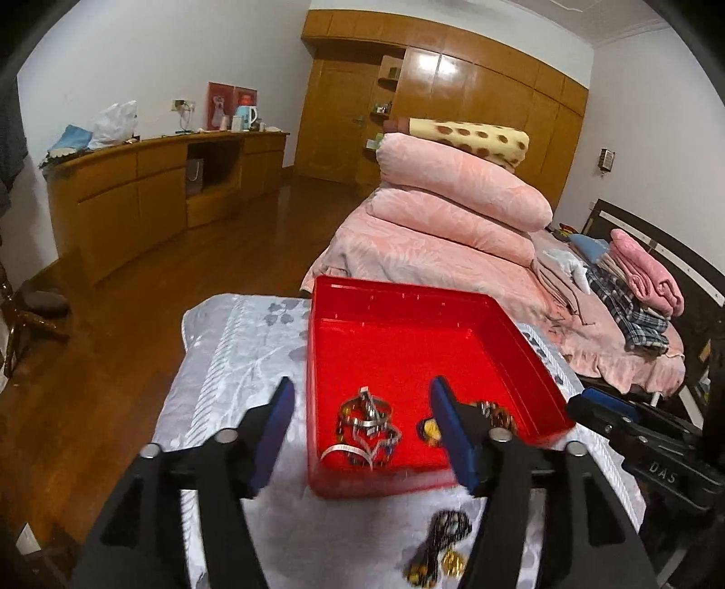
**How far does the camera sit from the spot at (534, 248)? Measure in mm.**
985 millimetres.

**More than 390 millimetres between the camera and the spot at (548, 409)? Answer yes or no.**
No.

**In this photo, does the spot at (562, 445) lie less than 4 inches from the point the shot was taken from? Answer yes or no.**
No.

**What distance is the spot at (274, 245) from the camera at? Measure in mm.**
1603 millimetres.

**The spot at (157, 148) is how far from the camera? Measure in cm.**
95.7 centimetres.

